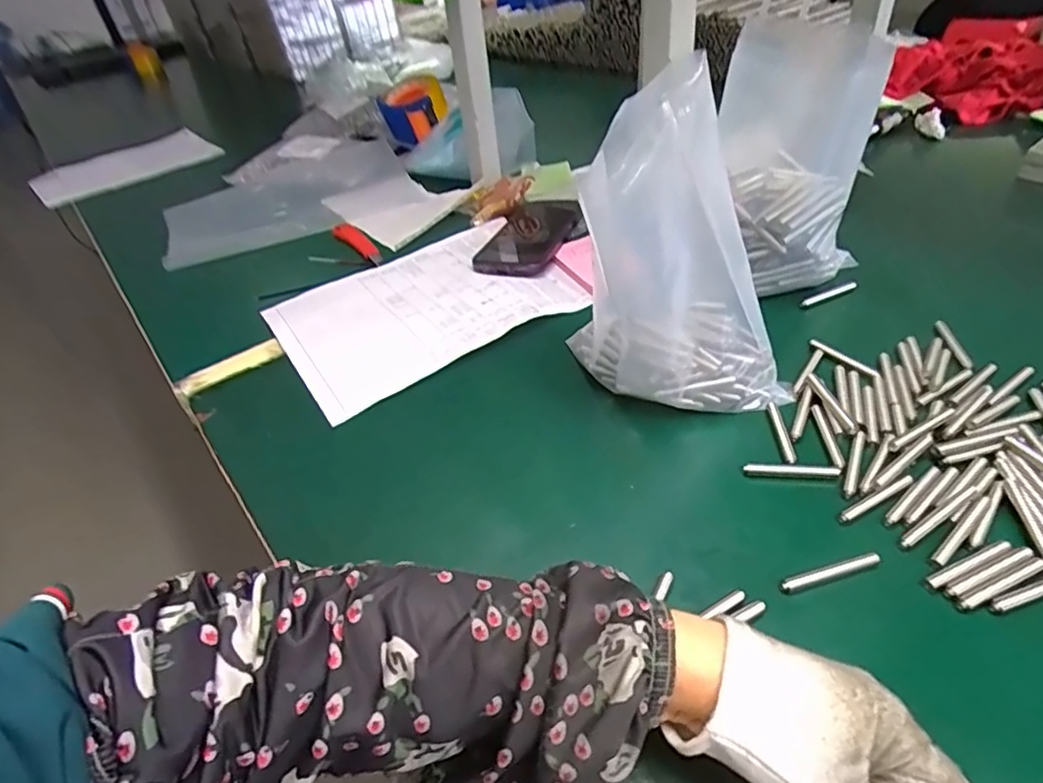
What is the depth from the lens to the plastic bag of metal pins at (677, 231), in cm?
42.4
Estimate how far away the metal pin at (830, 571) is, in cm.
34.2
